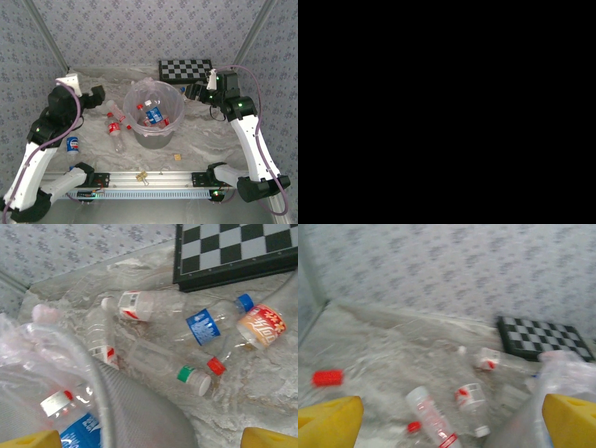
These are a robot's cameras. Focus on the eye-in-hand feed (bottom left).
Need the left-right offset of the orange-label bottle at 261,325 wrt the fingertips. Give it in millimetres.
The left-right offset of the orange-label bottle at 261,325 with respect to the end effector is 170 millimetres to the right.
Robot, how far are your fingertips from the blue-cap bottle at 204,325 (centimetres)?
The gap between the jaw tips and the blue-cap bottle at 204,325 is about 31.3 centimetres.
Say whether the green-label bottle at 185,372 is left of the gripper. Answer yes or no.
no
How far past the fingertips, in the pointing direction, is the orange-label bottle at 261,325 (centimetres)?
To be level with the orange-label bottle at 261,325, the gripper must still advance 25.0 centimetres.
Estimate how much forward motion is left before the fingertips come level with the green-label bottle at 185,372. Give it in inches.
Along the gripper's pointing direction, the green-label bottle at 185,372 lies ahead of the fingertips by 10.3 inches.
